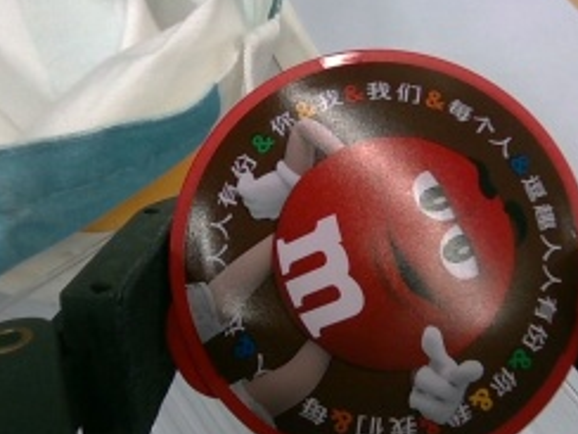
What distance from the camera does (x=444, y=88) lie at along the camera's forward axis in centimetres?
8.0

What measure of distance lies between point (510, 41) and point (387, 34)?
0.081 m

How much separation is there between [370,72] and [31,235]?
0.466 feet

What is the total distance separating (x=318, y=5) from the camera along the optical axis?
313 millimetres

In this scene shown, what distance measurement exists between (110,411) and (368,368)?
1.46 inches

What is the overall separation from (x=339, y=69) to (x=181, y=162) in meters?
0.138

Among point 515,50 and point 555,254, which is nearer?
point 555,254

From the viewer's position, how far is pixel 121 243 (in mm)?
82

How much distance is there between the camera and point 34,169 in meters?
0.162

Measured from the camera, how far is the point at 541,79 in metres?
0.308

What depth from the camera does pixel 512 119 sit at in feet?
0.260

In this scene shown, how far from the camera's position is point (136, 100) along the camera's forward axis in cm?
19.5

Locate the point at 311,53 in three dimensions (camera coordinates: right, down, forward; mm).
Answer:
(13, -96, 298)

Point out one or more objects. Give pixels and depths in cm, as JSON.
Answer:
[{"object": "round candy tin", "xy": [377, 266], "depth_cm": 7.9}]

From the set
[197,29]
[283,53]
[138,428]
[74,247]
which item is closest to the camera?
[138,428]

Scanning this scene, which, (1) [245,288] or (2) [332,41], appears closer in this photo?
(1) [245,288]

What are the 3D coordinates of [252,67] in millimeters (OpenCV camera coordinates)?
(-13, -55, 187)

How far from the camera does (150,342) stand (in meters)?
0.077
